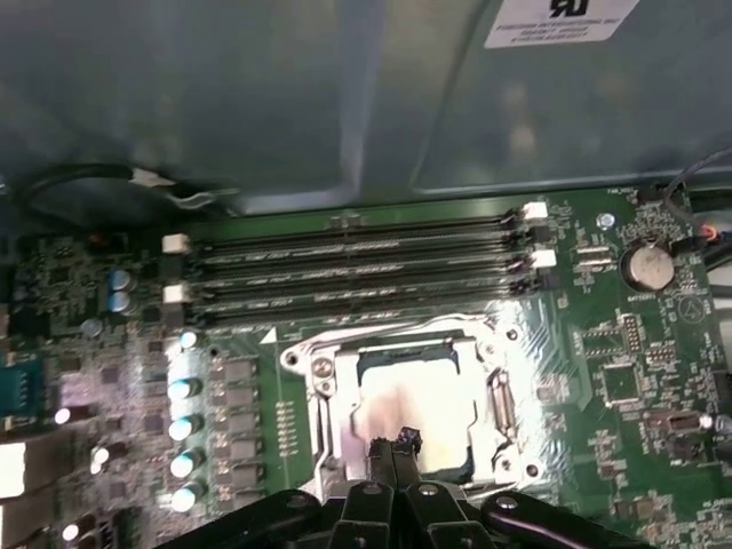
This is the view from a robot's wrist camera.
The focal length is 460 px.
Q: Answer this for the image: the spot at pixel column 203, row 153 closer to the camera than the cpu seen at column 416, row 395?
A: yes
Q: Estimate how far from the lens the spot at pixel column 534, row 384 is. Measure in cm. Round it. Write numbers in words.
A: nineteen centimetres
Q: Length of the straight line joining the spot at pixel column 534, row 384 and the cpu seen at column 416, row 395? Measure in cm. Round it. Write numbers in words.
A: five centimetres
Q: What's the camera's distance to the spot at pixel column 443, row 440? Measure in cm. Round it. Write numbers in words.
A: eighteen centimetres
Q: How far is the spot at pixel column 437, row 166 from the spot at pixel column 443, row 440? Measure in cm. Round it. Write numbers in words.
A: eleven centimetres
